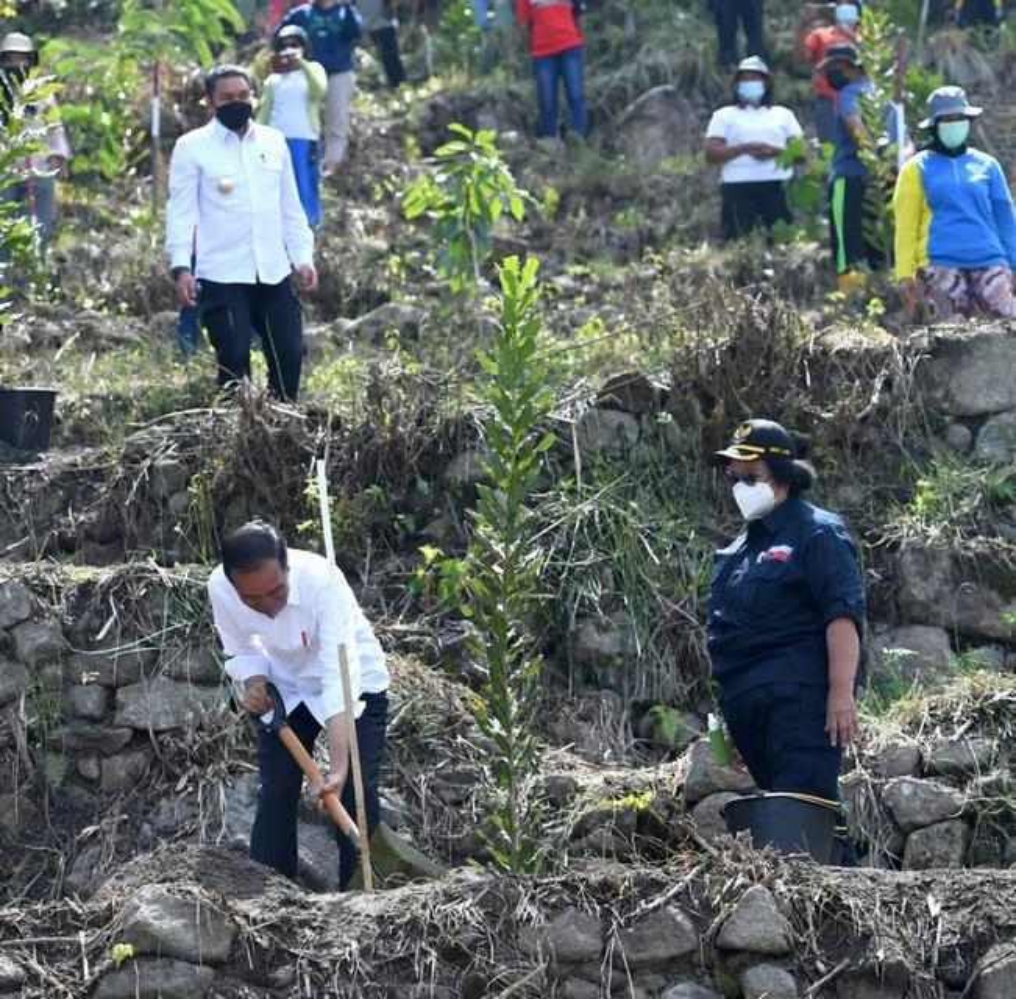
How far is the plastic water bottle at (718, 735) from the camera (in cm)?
919.1
